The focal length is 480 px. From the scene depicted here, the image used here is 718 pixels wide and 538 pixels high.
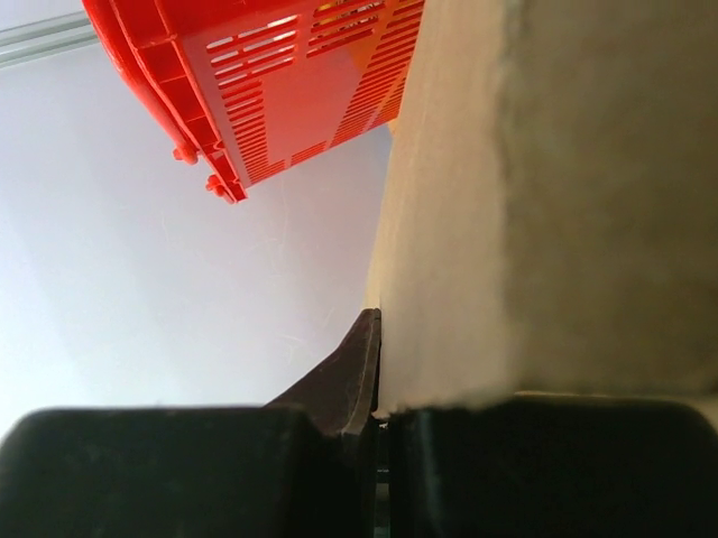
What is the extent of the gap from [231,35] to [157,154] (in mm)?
563

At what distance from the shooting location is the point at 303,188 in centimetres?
72.5

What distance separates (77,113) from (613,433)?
2.655ft

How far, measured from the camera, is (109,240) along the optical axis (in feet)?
2.254

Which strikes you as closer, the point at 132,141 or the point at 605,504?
the point at 605,504

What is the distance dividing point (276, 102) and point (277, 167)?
229mm

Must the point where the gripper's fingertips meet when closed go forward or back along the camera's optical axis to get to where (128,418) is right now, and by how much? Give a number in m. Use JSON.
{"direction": "back", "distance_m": 0.115}

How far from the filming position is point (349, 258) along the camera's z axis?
72.9 centimetres

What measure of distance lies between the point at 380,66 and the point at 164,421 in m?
0.347

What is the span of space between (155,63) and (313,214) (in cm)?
54.8

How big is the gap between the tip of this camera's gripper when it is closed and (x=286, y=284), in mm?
575

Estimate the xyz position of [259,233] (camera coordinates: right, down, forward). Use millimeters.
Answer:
(-144, -52, 714)

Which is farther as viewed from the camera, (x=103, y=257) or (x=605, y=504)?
(x=103, y=257)

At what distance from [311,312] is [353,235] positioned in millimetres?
131

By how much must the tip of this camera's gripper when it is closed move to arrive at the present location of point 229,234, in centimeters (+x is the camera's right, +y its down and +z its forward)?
(-18.9, -6.7, 55.9)

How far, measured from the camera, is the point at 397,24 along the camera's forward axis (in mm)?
273

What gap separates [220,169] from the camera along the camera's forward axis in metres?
0.384

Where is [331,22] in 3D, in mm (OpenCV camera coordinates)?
(-13, -119, 232)

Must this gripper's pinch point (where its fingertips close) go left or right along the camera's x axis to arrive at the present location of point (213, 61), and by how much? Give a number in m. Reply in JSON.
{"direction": "left", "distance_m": 0.062}

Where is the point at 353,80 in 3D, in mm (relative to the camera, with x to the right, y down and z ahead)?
(-3, -136, 345)

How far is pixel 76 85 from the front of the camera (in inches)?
27.24

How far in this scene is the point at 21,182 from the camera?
675 mm

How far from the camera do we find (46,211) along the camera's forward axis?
678mm

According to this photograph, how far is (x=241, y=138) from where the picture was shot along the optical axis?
0.359 m

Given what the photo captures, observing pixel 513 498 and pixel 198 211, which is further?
pixel 198 211
